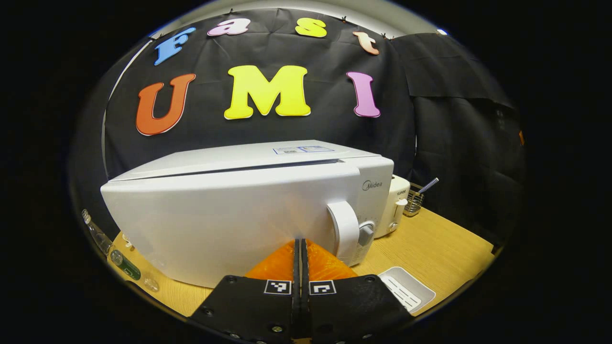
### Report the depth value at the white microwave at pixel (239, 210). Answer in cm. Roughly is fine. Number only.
12

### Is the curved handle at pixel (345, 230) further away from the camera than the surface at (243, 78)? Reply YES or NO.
NO.

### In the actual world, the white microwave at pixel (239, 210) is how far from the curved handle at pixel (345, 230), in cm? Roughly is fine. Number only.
9

